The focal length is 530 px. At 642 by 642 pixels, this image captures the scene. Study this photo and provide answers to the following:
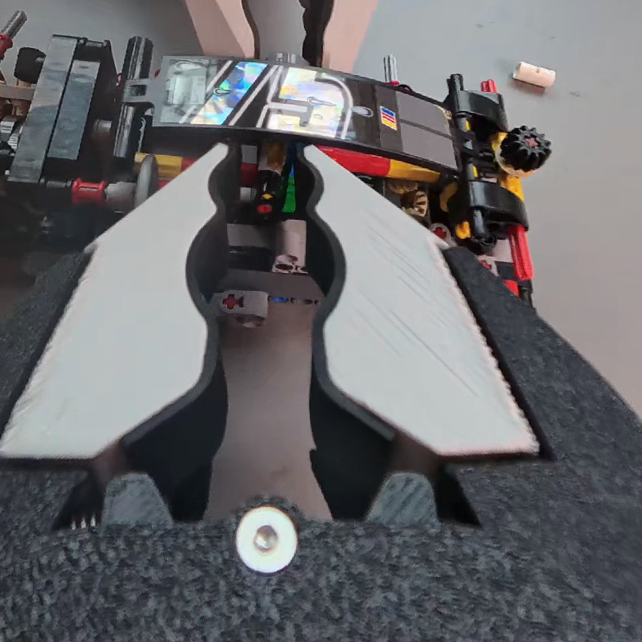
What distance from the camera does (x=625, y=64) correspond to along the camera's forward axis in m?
0.247

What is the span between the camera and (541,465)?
71 mm

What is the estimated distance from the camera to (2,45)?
0.514ft

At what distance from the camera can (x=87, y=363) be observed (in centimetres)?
7.4

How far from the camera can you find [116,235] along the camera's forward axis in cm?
9.4

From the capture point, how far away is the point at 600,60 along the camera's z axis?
245 millimetres

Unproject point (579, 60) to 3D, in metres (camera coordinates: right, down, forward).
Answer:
(0.123, -0.128, 0.243)

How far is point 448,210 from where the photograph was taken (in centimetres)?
15.8

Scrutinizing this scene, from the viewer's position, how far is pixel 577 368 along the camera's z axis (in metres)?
0.081

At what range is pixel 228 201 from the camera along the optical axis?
4.66 inches
